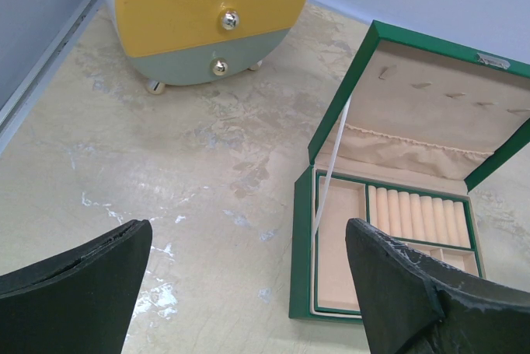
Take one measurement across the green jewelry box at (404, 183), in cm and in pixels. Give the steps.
Real size ≈ 23.9 cm
Opposite edges: (313, 135), (473, 219)
Size in the image = √((473 − 313)² + (219 − 135)²) = 181 px
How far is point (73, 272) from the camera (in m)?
0.09
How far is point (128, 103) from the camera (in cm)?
44.5
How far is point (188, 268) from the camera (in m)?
0.38
